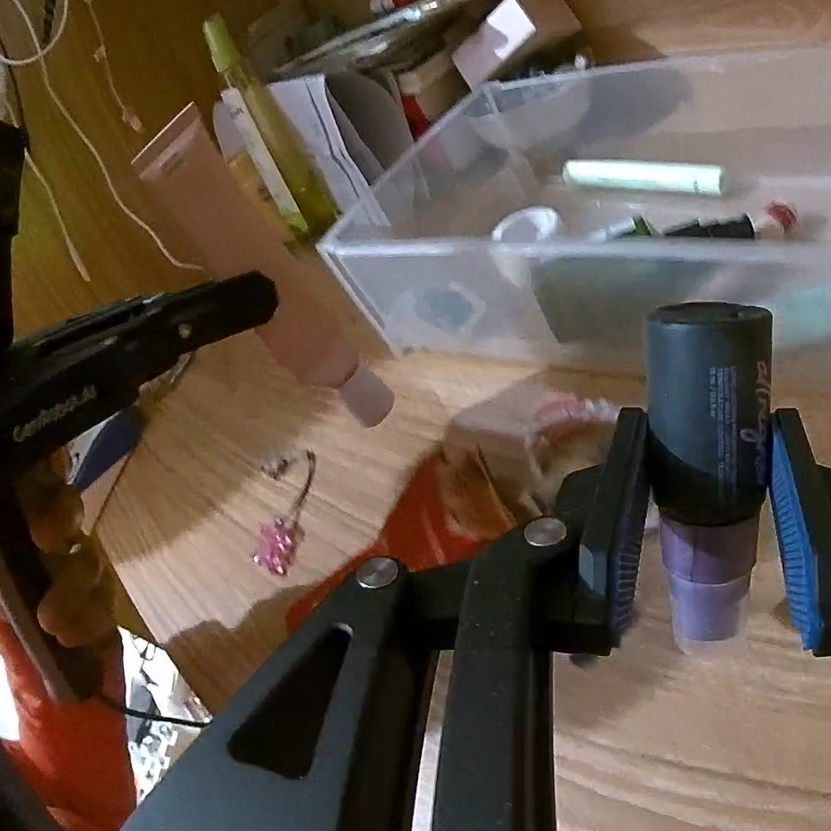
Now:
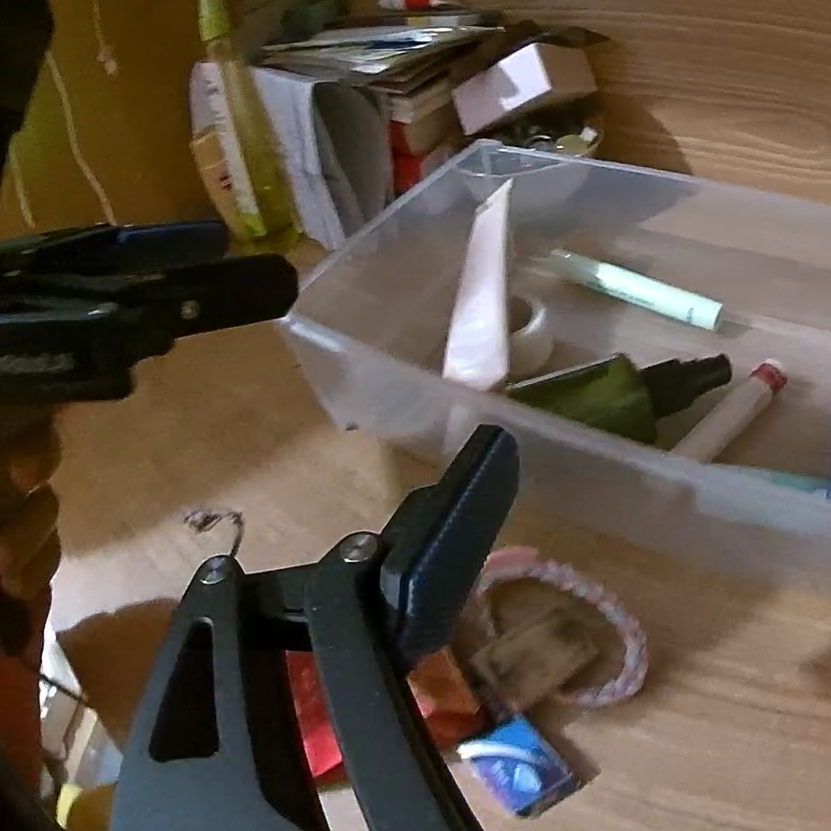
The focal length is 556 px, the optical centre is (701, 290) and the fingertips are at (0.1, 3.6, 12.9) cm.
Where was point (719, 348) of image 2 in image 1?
[730, 209]
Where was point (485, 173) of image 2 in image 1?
[492, 113]
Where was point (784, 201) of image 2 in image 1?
[756, 59]
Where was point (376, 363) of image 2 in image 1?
[419, 272]
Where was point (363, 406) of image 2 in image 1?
[412, 317]
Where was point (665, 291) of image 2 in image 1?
[669, 169]
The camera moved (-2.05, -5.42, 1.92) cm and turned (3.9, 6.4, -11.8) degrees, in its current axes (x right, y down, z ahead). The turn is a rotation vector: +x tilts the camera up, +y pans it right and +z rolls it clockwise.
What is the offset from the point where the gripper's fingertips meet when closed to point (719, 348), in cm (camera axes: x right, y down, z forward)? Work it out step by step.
Same point in image 1: (730, 209)
Lens distortion: small
With the camera's turn undone = (730, 209) rotated by (-3.9, -6.4, 11.8) degrees = (680, 248)
Shift in y = 248 - 348 = -100 px
Pixels from centre = 248 - 290 = -42 px
Depth = (focal length * move down - pixels from centre * move ahead) / shift = (556 * (-5.42) - (-42) * 1.92) / (-100) = (-3013.52 - (-80.64)) / (-100) = -2932.88 / (-100) = 29.3 cm
Right of the camera = (x - centre x) * depth / focal length = (719 - 701) * 29.3 / 556 = 0.9 cm
Down from the camera = (y - centre y) * depth / focal length = (348 - 290) * 29.3 / 556 = 3.1 cm
Offset = (right, down, depth) - fingertips = (0.9, 3.1, 29.3) - (0.1, 3.6, 12.9) = (0.8, -0.5, 16.4) cm
Is that point where the fingertips would close? no
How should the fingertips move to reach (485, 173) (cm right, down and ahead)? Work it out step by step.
Same point in image 1: (492, 113)
Lens distortion: too large to triangulate
Estimated depth: about 30.1 cm
Right of the camera: about -12.6 cm
Down from the camera: about -6.8 cm
Offset = (right, down, depth) - fingertips = (-12.6, -6.8, 30.1) - (0.1, 3.6, 12.9) = (-12.7, -10.4, 17.2) cm
Is that point where the fingertips would close? no
